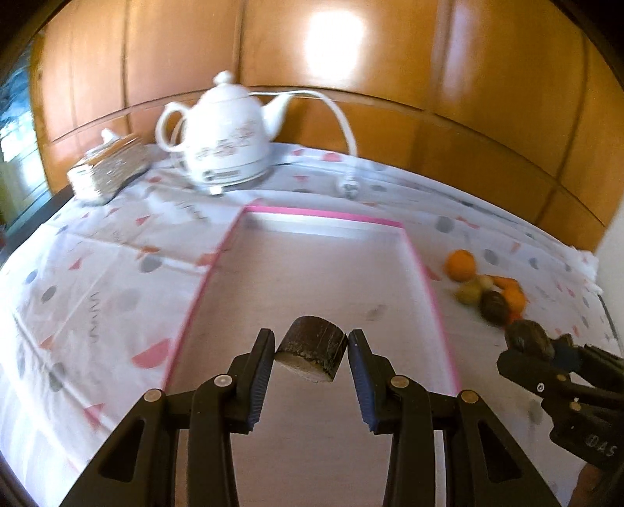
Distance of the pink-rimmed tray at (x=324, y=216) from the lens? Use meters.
0.261 m
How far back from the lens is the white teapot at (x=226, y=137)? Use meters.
0.284 m
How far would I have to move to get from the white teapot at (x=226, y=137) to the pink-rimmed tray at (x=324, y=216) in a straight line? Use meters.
0.186 m
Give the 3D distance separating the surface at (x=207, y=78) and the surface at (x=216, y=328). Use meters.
0.516 m
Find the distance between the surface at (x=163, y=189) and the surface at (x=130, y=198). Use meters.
0.076 m
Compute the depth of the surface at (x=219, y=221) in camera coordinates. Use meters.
0.278 m
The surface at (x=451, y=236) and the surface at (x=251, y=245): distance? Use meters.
0.285 m
